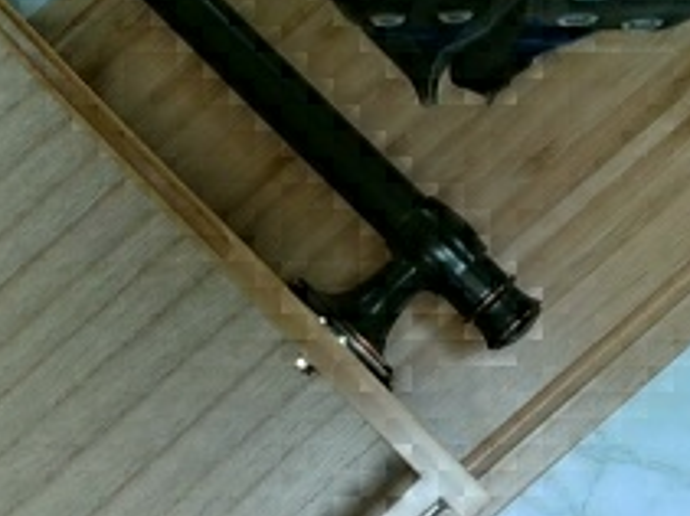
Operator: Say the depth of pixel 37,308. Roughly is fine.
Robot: ~0.42 m
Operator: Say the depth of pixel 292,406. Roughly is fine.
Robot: ~0.41 m
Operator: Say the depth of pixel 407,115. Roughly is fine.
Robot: ~0.43 m
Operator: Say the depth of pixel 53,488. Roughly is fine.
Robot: ~0.41 m
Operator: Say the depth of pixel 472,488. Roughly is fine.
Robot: ~0.32 m
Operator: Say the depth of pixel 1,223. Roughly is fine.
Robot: ~0.42 m
